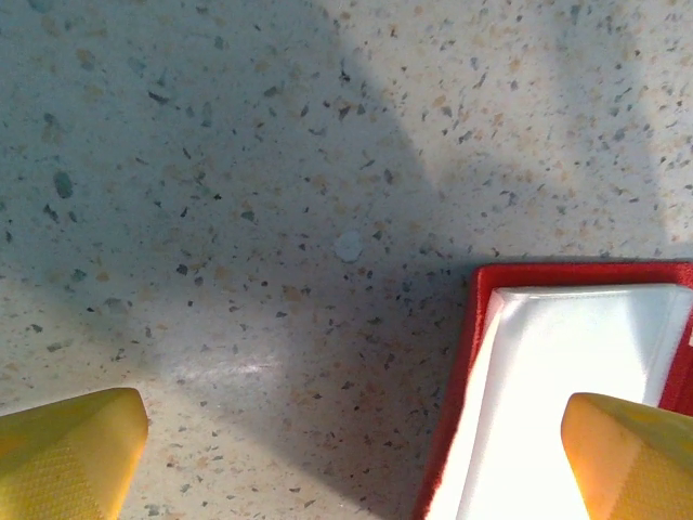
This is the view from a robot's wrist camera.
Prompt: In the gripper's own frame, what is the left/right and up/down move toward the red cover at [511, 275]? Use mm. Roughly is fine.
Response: Right by 46 millimeters and up by 14 millimeters

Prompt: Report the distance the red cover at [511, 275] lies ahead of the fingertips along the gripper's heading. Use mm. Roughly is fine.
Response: 39 millimeters

